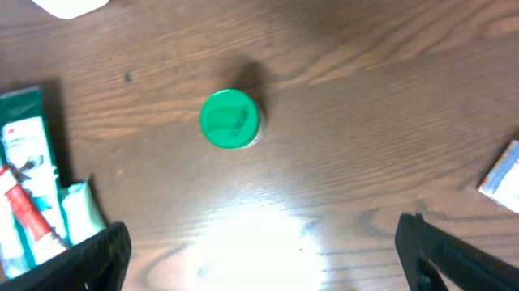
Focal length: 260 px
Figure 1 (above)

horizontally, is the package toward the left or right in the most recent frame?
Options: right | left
right

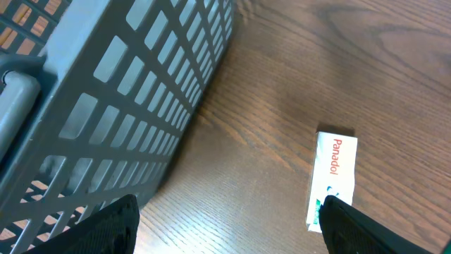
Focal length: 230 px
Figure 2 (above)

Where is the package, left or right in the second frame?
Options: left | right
right

